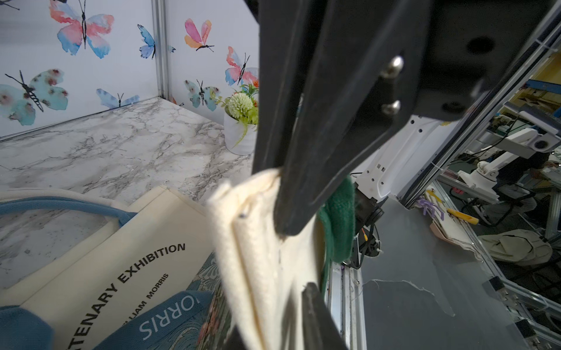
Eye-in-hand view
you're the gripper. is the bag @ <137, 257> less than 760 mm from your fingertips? yes
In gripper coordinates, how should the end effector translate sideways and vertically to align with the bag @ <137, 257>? left 232 mm; down 158 mm
